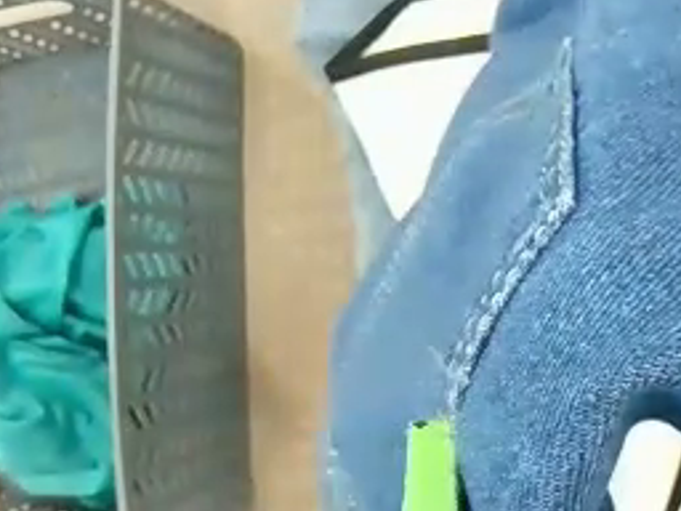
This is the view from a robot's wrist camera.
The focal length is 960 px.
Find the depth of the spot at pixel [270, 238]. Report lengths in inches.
21.0 in from the camera.

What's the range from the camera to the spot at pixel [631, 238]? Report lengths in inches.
It's roughly 4.9 in from the lens.

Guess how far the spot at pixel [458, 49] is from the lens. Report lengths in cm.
I'd estimate 44.1 cm.

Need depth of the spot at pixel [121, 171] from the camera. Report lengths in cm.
Roughly 43.0 cm from the viewpoint.

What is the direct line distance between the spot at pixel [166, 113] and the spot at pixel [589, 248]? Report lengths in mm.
Just about 371 mm.

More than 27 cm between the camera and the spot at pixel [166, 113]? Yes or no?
Yes.

